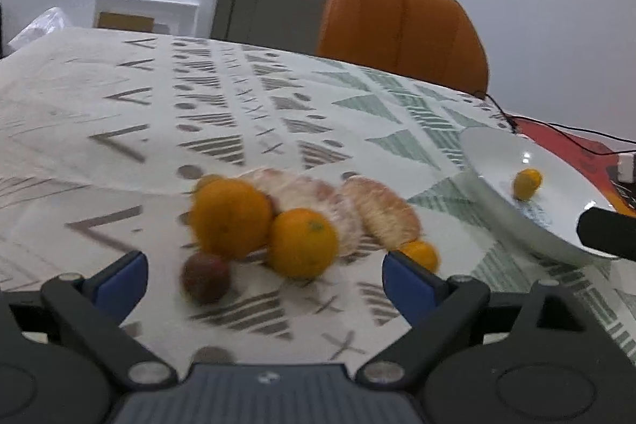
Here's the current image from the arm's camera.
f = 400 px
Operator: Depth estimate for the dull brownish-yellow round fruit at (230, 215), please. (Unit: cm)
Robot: It's roughly 19.9 cm from the lens.
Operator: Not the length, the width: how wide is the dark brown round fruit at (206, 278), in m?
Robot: Around 0.024 m, I'd say.
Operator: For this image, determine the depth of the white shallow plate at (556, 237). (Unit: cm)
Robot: I'd say 23.3 cm.
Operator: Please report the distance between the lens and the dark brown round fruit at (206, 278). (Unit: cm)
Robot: 17.9 cm or so.
